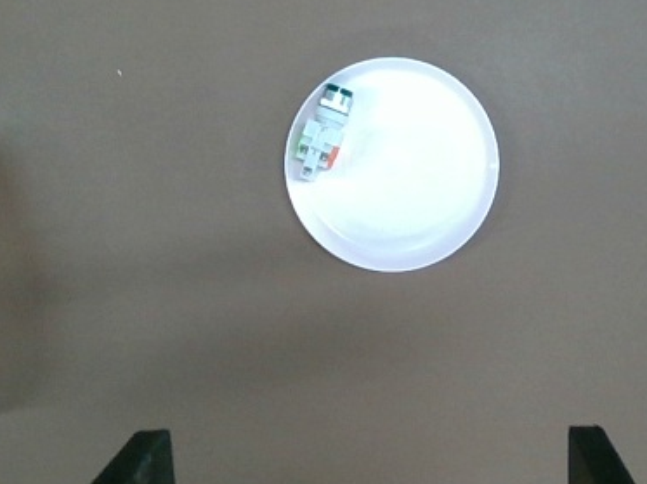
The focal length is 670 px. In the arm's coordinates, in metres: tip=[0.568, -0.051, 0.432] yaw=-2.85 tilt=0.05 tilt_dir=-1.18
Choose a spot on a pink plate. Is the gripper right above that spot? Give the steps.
Pink plate: pixel (431, 228)
Where the gripper would land: (401, 232)
Error right in the image ≈ 0.026 m
Error up in the image ≈ 0.004 m
Image right, in the arm's axes = (cos(yaw), sin(yaw)) = (cos(-2.85), sin(-2.85)) = (-0.958, -0.287)
Image up, in the arm's axes = (-sin(yaw), cos(yaw)) = (0.287, -0.958)
Move = error right × image right + error up × image up = 0.026 × (-0.958, -0.287) + 0.004 × (0.287, -0.958) = (-0.024, -0.011) m
Target = tip + move = (0.568, -0.051) + (-0.024, -0.011) = (0.544, -0.062) m
Distance to move = √((-0.024)² + (-0.011)²) = 0.026 m
Lined up (within 0.02 m)? 0.026 ≥ 0.02, so no
